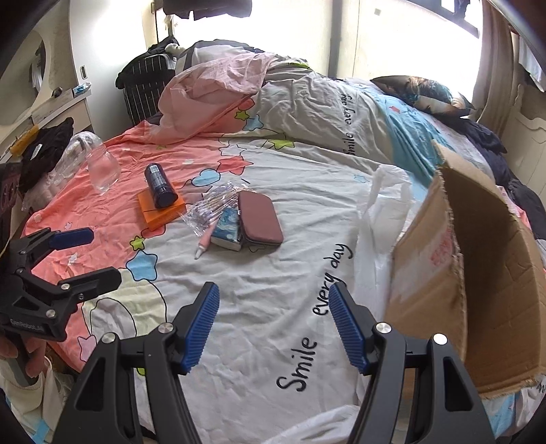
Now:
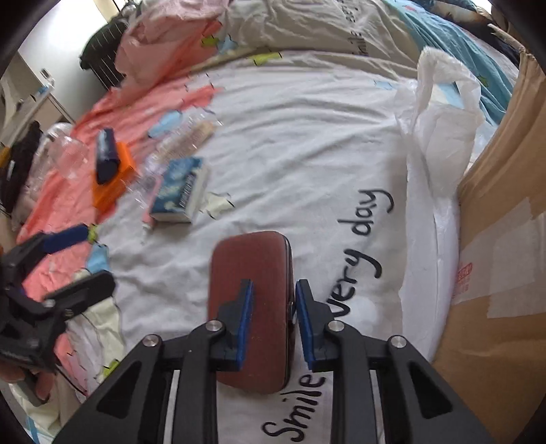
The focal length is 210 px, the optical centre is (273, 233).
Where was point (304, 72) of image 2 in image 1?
[308, 163]
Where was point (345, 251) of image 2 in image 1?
[325, 274]
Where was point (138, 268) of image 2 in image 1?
[190, 274]
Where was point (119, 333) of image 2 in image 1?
[162, 319]
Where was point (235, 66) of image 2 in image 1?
[260, 145]
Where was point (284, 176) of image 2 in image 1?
[294, 234]
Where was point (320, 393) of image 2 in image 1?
[314, 352]
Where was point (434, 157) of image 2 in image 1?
[381, 229]
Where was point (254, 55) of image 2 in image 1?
[274, 139]
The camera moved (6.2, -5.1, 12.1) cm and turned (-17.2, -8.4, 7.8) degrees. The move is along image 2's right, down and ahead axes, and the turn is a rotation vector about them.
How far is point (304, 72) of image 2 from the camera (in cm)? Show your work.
In image 1: (308, 163)
Lens distortion: too large to triangulate
Depth ≈ 24.7 cm
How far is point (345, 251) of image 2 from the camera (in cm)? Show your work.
In image 1: (325, 274)
Lens distortion: small
With the camera's turn undone = (325, 274) rotated by (17.2, 8.4, -7.8) degrees = (360, 201)
Disparity in y = 201 - 251 = -50 px
Pixels from centre = 201 - 233 = -32 px
Depth = (focal length * move down - pixels from centre * move ahead) / disparity = (210 * (-5.1) - (-32) * 12.1) / (-50) = (-1071 - (-387.2)) / (-50) = -683.8 / (-50) = 13.7 cm
